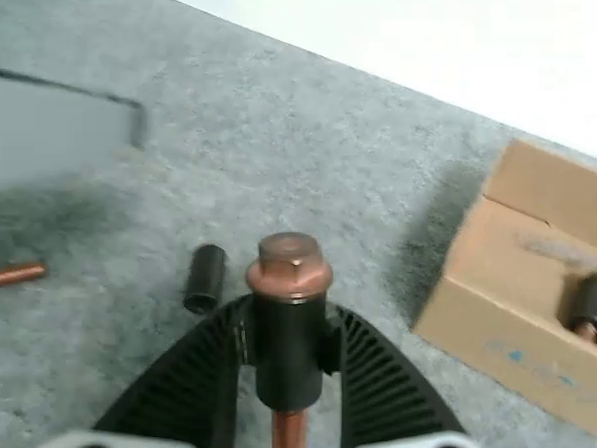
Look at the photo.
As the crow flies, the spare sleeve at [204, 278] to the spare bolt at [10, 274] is 9.3 cm.
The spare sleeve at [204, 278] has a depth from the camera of 23.0 cm.
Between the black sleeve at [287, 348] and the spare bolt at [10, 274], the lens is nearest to the black sleeve.
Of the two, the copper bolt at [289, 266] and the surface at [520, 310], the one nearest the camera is the copper bolt at [289, 266].
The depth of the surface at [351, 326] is 11.1 cm.
